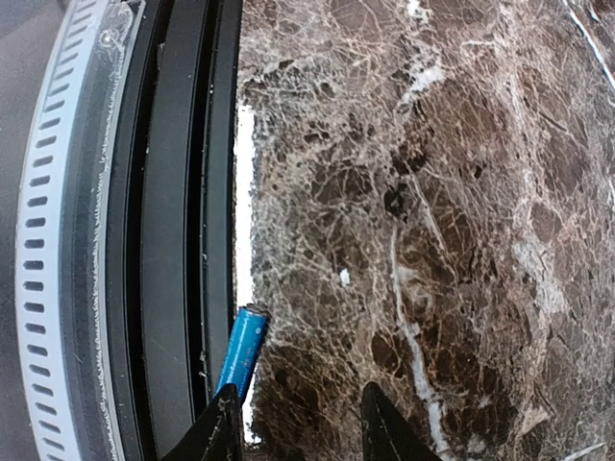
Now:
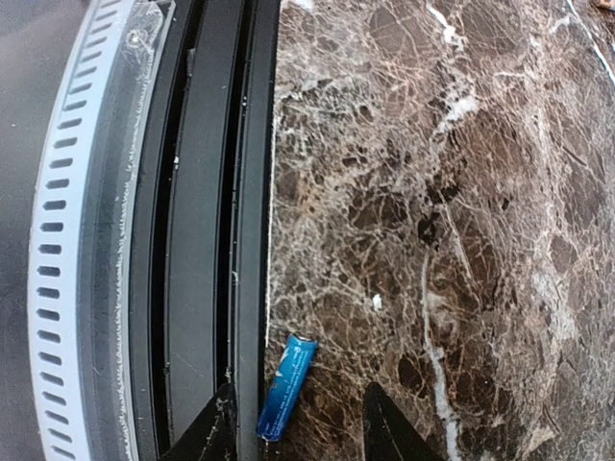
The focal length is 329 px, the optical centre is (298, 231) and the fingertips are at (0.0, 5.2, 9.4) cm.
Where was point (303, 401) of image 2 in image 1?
[275, 383]
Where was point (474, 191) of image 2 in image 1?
[443, 160]
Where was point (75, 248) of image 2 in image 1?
[56, 240]
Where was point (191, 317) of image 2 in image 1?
[163, 300]
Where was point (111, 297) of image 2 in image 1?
[89, 284]
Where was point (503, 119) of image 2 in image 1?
[472, 87]
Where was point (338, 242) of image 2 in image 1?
[302, 218]
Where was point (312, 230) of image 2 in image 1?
[276, 208]
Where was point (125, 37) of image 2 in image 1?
[98, 38]
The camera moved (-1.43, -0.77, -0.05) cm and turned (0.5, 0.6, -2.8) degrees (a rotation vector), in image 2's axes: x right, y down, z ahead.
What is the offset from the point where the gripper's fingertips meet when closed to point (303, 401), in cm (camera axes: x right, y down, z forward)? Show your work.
Same point in image 1: (275, 383)
Lens distortion: significant, but it mostly cancels in the depth
Corrected for the turn = (275, 383) rotated by (-0.5, -0.6, 2.8) degrees = (264, 385)
Parallax in x = 264 - 303 = -39 px
Pixels from centre = 264 - 298 = -34 px
Depth = (focal length · move right - pixels from centre · move ahead) / parallax = (329 · (-1.43) - (-34) · (-0.05)) / (-39) = (-470.47 - 1.7) / (-39) = -472.17 / (-39) = 12.1 cm
Right of the camera ≈ 0.2 cm
Down from the camera ≈ 6.9 cm
From the fingertips = (right, down, depth) - fingertips = (0.2, 6.9, 12.1) - (0.0, 5.2, 9.4) = (0.2, 1.7, 2.7) cm
Between the fingers? no
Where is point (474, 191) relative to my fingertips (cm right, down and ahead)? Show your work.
Same point in image 1: (443, 160)
Lens distortion: too large to triangulate
Depth by eye ≈ 11.9 cm
Right of the camera ≈ 7.1 cm
Down from the camera ≈ -1.6 cm
From the fingertips = (right, down, depth) - fingertips = (7.1, -1.6, 11.9) - (0.0, 5.2, 9.4) = (7.1, -6.8, 2.5) cm
Between the fingers? no
